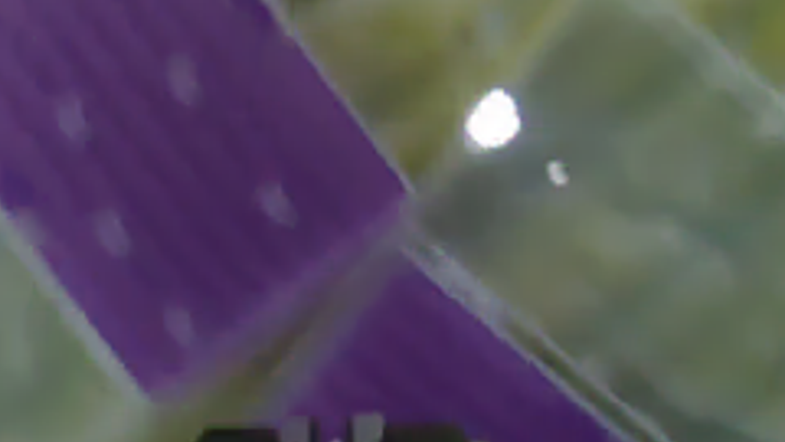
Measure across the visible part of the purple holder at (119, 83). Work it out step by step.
Real size: about 7.8 cm
Edge pixels: (1, 205), (264, 4)
Size in pixels = sqrt((264 - 1)^2 + (205 - 4)^2) = 331 px
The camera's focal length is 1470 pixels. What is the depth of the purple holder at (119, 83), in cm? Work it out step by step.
Distance from the camera = focal length * real size / size in pixels = 1470 * 7.8 / 331 = 34.6 cm
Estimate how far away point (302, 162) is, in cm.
35.0
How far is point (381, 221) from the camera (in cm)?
35.2
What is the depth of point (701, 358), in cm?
39.5
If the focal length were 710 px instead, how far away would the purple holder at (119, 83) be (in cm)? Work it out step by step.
Distance from the camera = focal length * real size / size in pixels = 710 * 7.8 / 331 = 16.7 cm
